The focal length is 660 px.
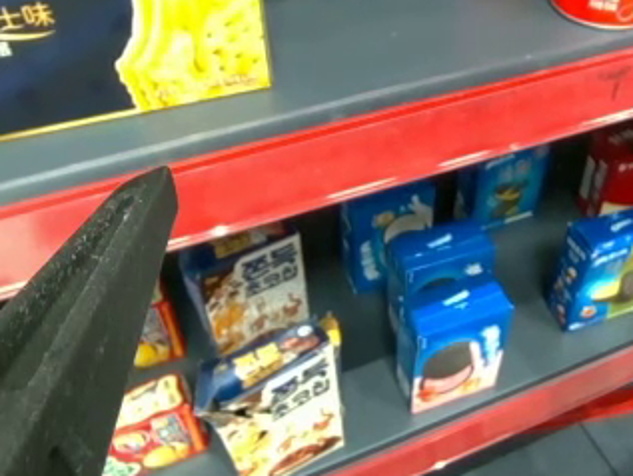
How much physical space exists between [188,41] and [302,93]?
70 millimetres

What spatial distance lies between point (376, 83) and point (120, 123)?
12.6 centimetres

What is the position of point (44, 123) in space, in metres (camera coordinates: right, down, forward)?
(-0.096, -0.041, 0.240)

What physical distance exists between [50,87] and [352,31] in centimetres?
16.9

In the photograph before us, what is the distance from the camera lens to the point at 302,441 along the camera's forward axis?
60.5cm

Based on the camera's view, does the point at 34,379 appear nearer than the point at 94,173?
Yes

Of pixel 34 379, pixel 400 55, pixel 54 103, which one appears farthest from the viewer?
pixel 400 55

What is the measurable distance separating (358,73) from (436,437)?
45.1 centimetres

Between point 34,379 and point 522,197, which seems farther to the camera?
point 522,197

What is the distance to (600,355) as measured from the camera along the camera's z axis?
27.57 inches

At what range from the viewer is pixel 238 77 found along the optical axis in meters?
0.262

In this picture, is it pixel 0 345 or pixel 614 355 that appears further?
pixel 614 355

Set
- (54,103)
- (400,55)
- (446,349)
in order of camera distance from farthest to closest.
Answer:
(446,349) → (400,55) → (54,103)

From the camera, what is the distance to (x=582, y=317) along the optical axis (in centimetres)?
70.3

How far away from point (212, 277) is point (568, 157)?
0.537m

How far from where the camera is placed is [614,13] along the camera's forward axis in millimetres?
346

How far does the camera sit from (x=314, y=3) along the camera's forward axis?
0.367m

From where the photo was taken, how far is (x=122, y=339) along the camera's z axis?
104 mm

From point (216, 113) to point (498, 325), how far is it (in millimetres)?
408

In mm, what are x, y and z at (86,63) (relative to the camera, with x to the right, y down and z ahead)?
(-79, -61, 233)

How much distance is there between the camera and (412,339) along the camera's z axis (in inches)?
23.27

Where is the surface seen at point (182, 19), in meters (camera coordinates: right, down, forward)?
(-0.047, -0.078, 0.237)

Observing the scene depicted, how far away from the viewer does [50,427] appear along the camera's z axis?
0.263ft
